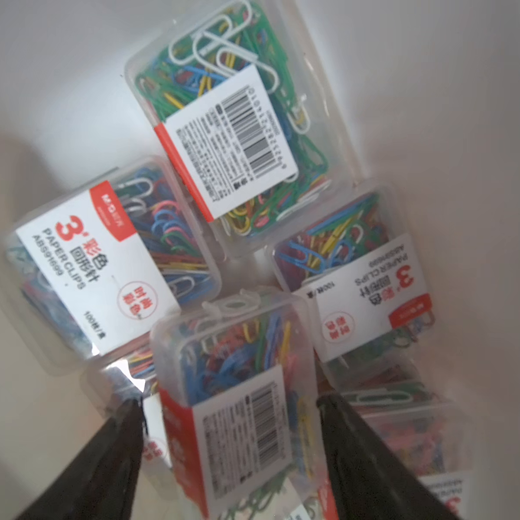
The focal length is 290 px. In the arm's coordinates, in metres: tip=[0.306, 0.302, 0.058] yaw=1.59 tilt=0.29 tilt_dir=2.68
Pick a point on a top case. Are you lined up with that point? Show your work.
Top case: at (239, 360)
Going straight down, the gripper lands at: (231, 422)
Offset right in the picture ≈ 0.002 m
Offset up in the picture ≈ 0.022 m
Picture right, in the arm's axes = (cos(yaw), sin(yaw)) = (cos(1.59), sin(1.59)) = (-0.019, 1.000)
Picture up, in the arm's axes = (-sin(yaw), cos(yaw)) = (-1.000, -0.019)
Move = offset right × picture right + offset up × picture up = 0.002 × (-0.019, 1.000) + 0.022 × (-1.000, -0.019) = (-0.022, 0.002) m
New position = tip + move = (0.306, 0.302) + (-0.022, 0.002) = (0.284, 0.304) m
Distance to move = √((-0.022)² + 0.002²) = 0.022 m
Lined up (within 0.02 m)? 0.022 ≥ 0.02, so no
